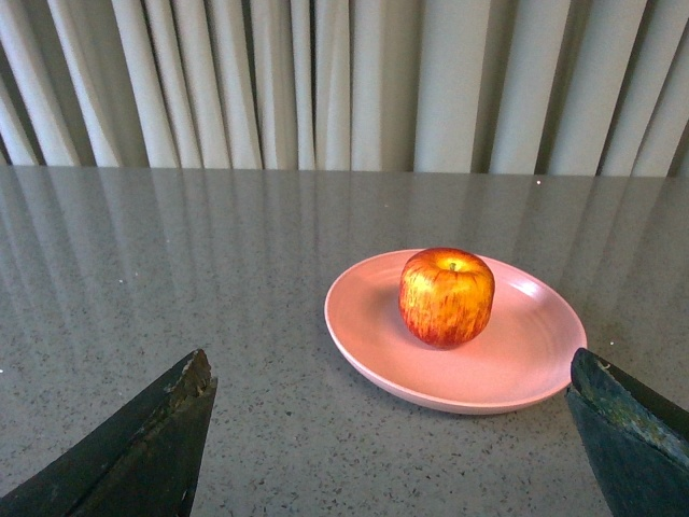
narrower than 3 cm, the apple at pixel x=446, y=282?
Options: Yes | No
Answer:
No
